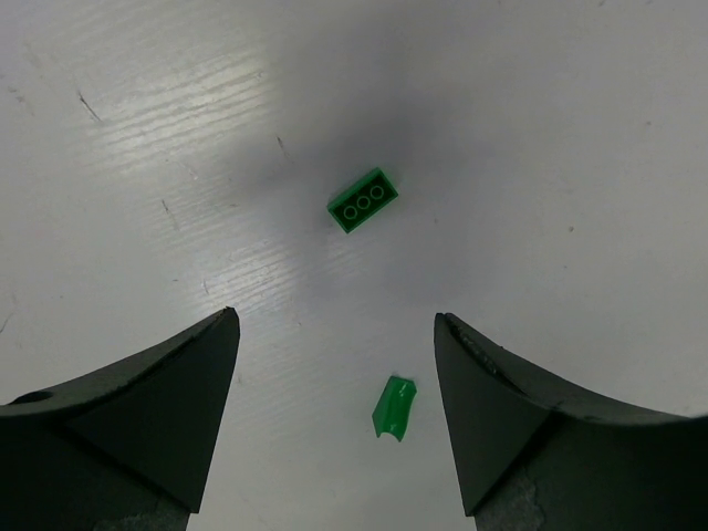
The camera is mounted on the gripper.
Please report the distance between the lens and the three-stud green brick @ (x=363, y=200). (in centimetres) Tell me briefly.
Estimated at 21.3 centimetres.

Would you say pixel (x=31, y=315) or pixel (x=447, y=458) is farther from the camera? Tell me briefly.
Pixel (x=447, y=458) is further away.

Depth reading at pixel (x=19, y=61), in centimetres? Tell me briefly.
Maybe 17.9 centimetres.

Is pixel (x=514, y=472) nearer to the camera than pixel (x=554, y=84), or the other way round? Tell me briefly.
That's pixel (x=514, y=472).

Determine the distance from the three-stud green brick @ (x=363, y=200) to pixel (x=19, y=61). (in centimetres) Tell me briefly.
Around 15.7 centimetres, point to point.

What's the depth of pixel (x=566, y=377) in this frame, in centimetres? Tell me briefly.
27.8 centimetres or so.

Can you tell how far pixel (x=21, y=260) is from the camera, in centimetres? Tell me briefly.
About 20.9 centimetres from the camera.

